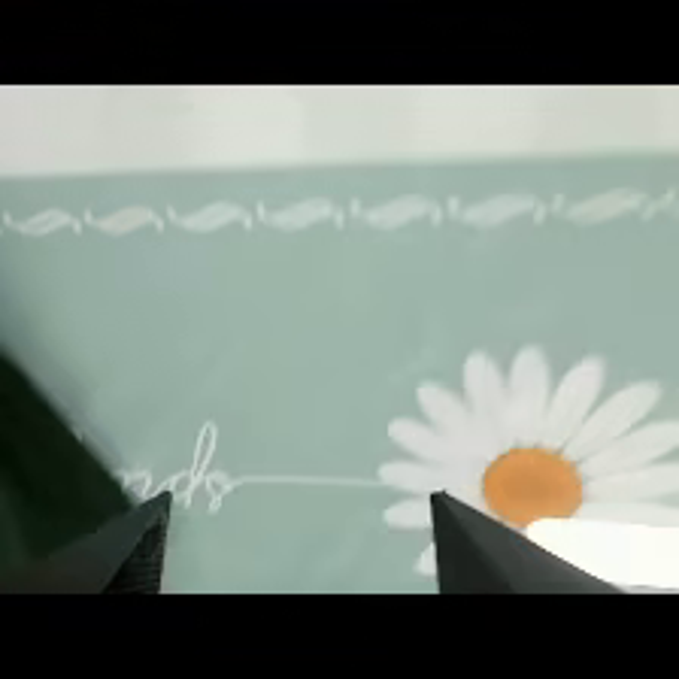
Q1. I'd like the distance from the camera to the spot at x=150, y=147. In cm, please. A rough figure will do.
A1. 28 cm.

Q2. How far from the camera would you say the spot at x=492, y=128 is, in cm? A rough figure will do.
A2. 26 cm.

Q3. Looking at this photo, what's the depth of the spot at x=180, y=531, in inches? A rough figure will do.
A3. 14 in.

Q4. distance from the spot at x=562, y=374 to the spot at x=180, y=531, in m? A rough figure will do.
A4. 0.19 m.

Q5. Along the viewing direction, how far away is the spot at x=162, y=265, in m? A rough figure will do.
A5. 0.30 m.

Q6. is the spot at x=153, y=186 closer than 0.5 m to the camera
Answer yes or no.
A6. Yes.

